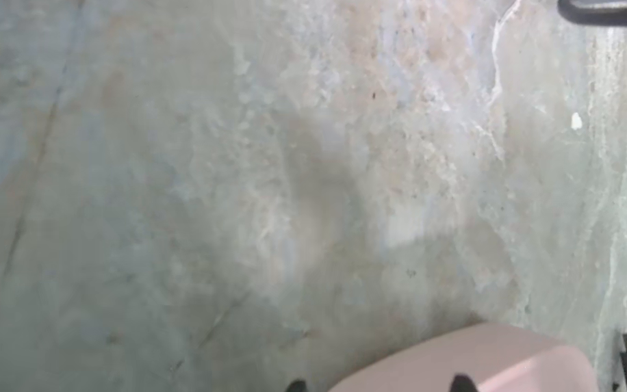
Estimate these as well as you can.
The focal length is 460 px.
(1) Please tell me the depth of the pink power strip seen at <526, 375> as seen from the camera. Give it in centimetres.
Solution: approx. 11.6cm
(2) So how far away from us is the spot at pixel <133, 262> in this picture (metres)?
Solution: approx. 0.096m
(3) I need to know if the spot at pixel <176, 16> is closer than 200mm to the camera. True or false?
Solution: true
